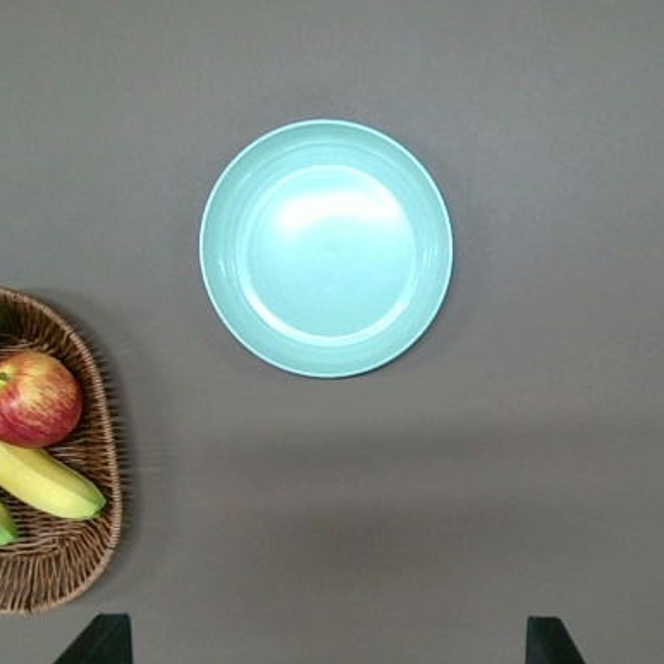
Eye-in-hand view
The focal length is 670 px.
How far must I push the gripper forward so the fingertips line up with the plate at (324, 229)?
Options: 38.5 centimeters | 19.5 centimeters | 76.1 centimeters | 150.2 centimeters
Answer: 38.5 centimeters
How far must I push the gripper forward so the fingertips line up with the red apple at (26, 398)?
Options: 15.8 centimeters | 7.5 centimeters | 69.1 centimeters | 33.0 centimeters
Answer: 33.0 centimeters
am i left of the plate at (324, 229)
Options: No | Yes
Answer: No
Please state the horizontal and vertical adjustment that aligns the gripper's axis with the red apple at (26, 398).
Options: 24.8 centimeters left, 1.9 centimeters up | 24.8 centimeters right, 1.9 centimeters up
Answer: 24.8 centimeters left, 1.9 centimeters up
